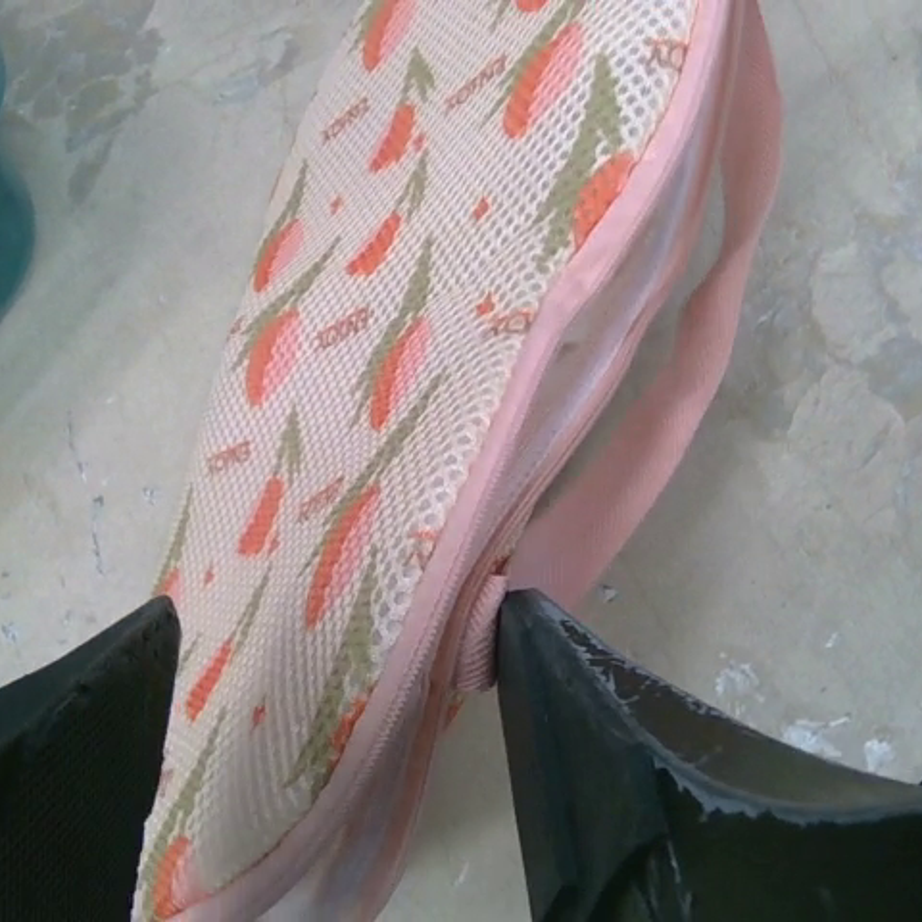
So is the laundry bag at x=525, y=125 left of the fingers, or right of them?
Right, no doubt.
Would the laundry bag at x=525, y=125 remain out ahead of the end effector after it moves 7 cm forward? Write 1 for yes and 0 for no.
1
